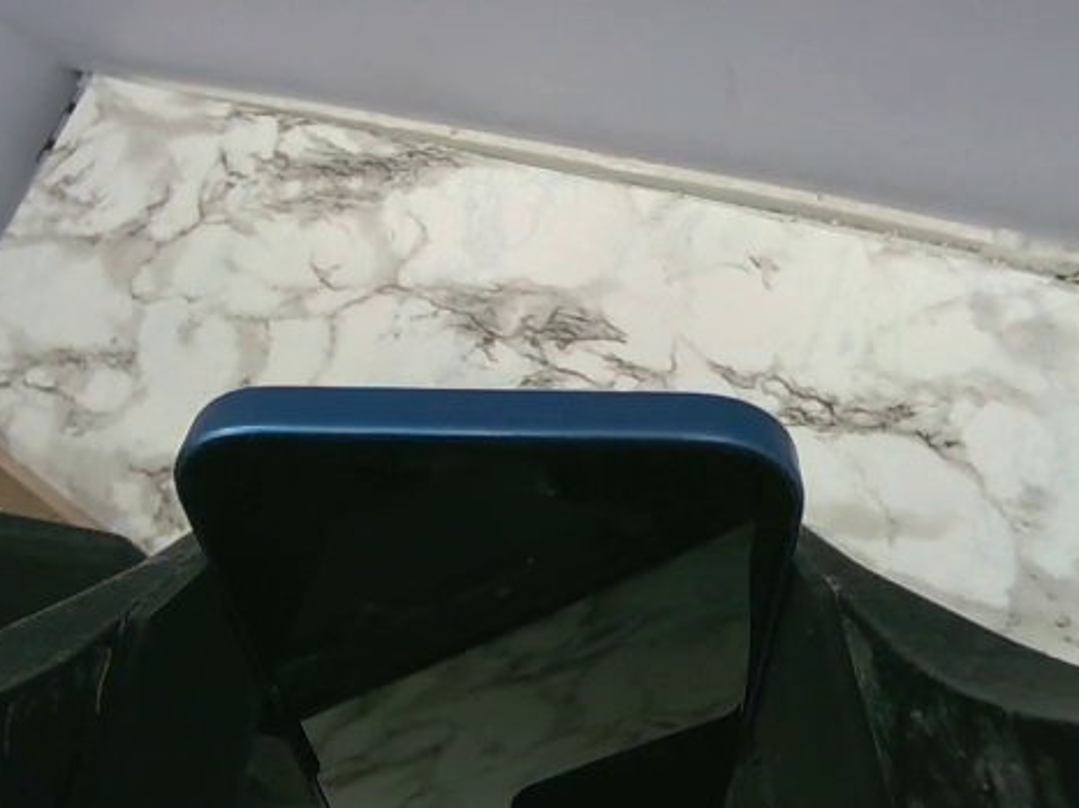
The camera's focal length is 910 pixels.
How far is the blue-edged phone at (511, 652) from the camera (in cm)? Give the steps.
Physical span ≈ 6.9 cm
Edges: (251, 647), (763, 658)
Span in the image = √((763 − 251)² + (658 − 647)²) = 512 px
Distance from the camera = focal length × physical span / span in the image = 910 × 6.9 / 512 = 12.3 cm
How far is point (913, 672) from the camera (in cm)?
7.5
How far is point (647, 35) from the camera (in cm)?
34.6
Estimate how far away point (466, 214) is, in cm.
45.9
